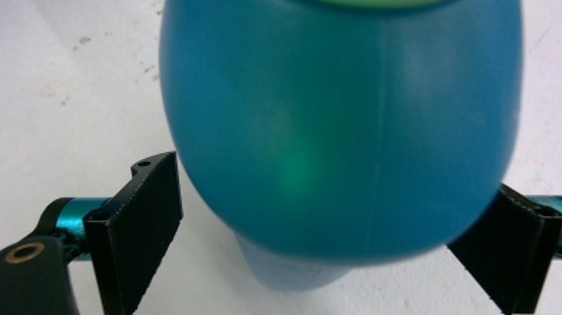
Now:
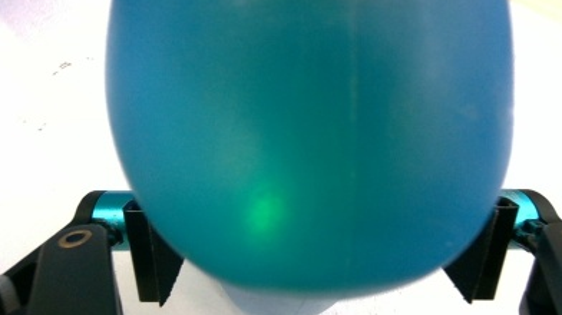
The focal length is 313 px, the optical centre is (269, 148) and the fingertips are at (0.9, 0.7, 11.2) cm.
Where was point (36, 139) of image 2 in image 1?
[52, 115]
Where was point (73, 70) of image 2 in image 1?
[93, 46]
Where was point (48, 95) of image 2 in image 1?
[68, 69]
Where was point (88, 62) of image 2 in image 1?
[107, 38]
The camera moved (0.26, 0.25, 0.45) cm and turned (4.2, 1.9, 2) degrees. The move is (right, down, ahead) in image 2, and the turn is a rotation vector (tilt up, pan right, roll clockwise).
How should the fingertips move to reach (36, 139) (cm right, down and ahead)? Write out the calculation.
In image 1: (52, 115)
Lens distortion: small
Corrected for the turn = (52, 115) rotated by (-4.2, -1.9, -2) degrees = (37, 145)
Shift in y = 145 - 139 = 6 px, too small to triangulate
Depth ≈ 21.5 cm
Right of the camera ≈ -16.2 cm
Down from the camera ≈ -0.6 cm
Offset = (right, down, depth) - fingertips = (-16.2, -0.6, 21.5) - (0.9, 0.7, 11.2) = (-17.1, -1.3, 10.3) cm
Between the fingers? no
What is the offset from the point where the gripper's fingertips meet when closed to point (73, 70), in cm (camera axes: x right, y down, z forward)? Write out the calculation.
In image 1: (93, 46)
Lens distortion: small
Corrected for the turn = (93, 46) rotated by (-4.2, -1.9, -2) degrees = (80, 75)
Shift in x = 80 - 73 = 7 px, too small to triangulate
Depth ≈ 24.7 cm
Right of the camera = (x - centre x) × depth / focal length = (73 - 269) × 24.7 / 313 = -15.5 cm
Down from the camera = (y - centre y) × depth / focal length = (70 - 148) × 24.7 / 313 = -6.2 cm
Offset = (right, down, depth) - fingertips = (-15.5, -6.2, 24.7) - (0.9, 0.7, 11.2) = (-16.4, -6.9, 13.5) cm
Between the fingers? no
